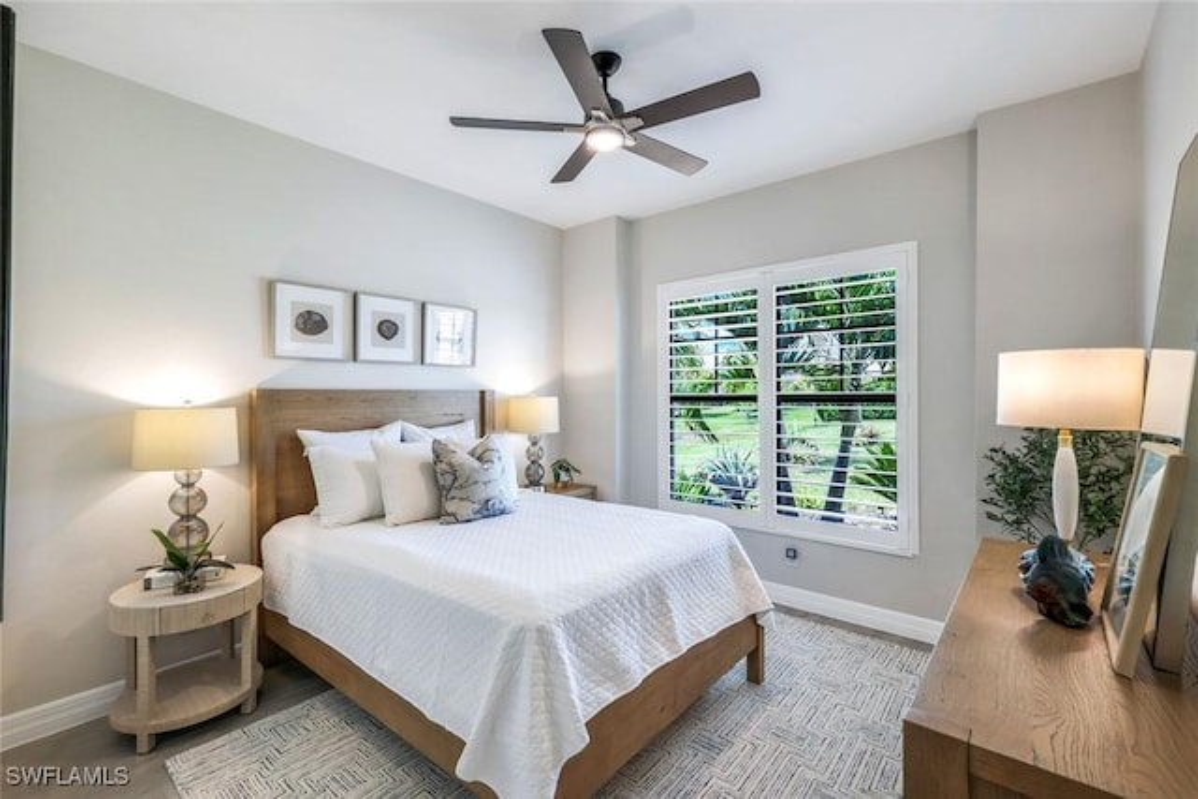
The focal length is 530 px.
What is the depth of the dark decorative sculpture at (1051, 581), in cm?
128.3
